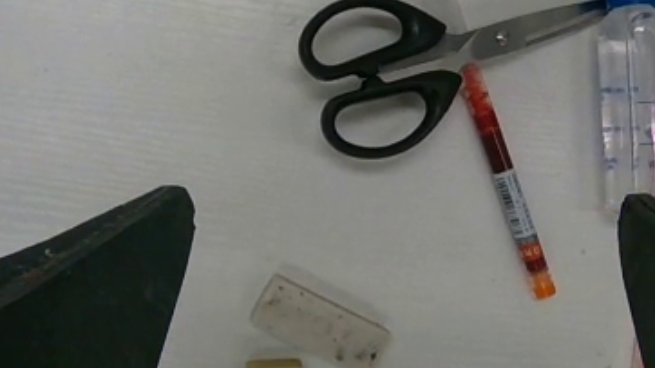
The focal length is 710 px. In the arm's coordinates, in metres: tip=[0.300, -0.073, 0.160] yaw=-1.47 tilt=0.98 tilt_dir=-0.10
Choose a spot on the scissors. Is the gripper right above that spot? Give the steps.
Scissors: pixel (380, 69)
Spot straight below the gripper: (310, 189)
Error right in the picture ≈ 0.024 m
Error up in the picture ≈ 0.047 m
Picture right, in the arm's axes = (cos(yaw), sin(yaw)) = (cos(-1.47), sin(-1.47)) = (0.101, -0.995)
Picture up, in the arm's axes = (-sin(yaw), cos(yaw)) = (0.995, 0.101)
Move = error right · picture right + error up · picture up = 0.024 · (0.101, -0.995) + 0.047 · (0.995, 0.101) = (0.049, -0.019) m
Goal = tip + move = (0.300, -0.073) + (0.049, -0.019) = (0.349, -0.092) m
Length of the move = √(0.049² + (-0.019)²) = 0.053 m
Lined up (within 0.02 m)? 0.053 ≥ 0.02, so no
